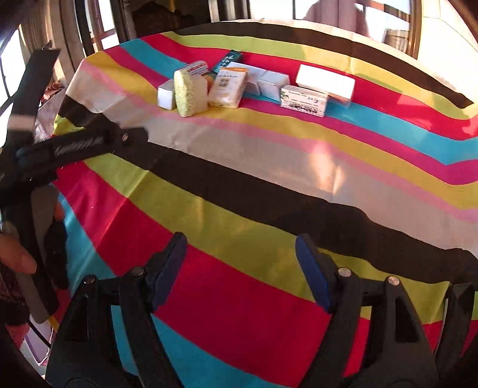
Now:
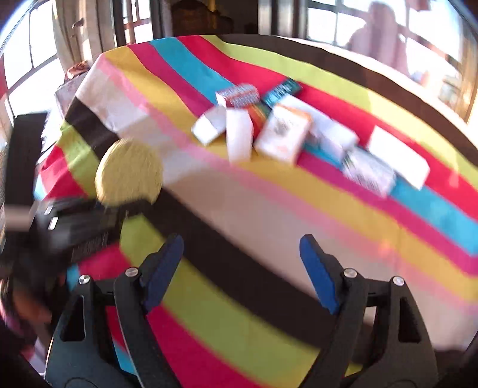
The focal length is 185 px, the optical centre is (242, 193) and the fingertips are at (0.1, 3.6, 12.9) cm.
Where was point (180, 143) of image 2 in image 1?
[152, 111]
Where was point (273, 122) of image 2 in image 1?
[217, 80]
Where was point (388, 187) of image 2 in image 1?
[323, 107]
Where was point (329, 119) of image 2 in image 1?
[266, 70]
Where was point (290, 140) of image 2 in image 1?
[232, 88]
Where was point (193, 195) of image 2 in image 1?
[162, 140]
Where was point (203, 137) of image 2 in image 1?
[165, 103]
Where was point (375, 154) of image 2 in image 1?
[304, 84]
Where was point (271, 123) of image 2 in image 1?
[216, 81]
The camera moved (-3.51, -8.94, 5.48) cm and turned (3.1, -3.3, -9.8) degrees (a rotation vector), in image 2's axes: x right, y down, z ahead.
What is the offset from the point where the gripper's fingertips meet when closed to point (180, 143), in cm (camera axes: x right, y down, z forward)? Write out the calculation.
Match in image 1: (152, 111)
Lens distortion: too large to triangulate
Estimated depth ~ 26.5 cm
Right of the camera ~ -9.5 cm
Down from the camera ~ -7.7 cm
Offset = (right, down, depth) - fingertips = (-9.5, -7.7, 26.5) - (0.1, 3.6, 12.9) = (-9.6, -11.3, 13.6) cm
Is that point where the fingertips would close? no
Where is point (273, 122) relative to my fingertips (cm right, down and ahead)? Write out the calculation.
Match in image 1: (217, 80)
Lens distortion: too large to triangulate
Estimated depth ~ 23.2 cm
Right of the camera ~ 4.2 cm
Down from the camera ~ -9.5 cm
Offset = (right, down, depth) - fingertips = (4.2, -9.5, 23.2) - (0.1, 3.6, 12.9) = (4.1, -13.1, 10.3) cm
Is that point where the fingertips would close? no
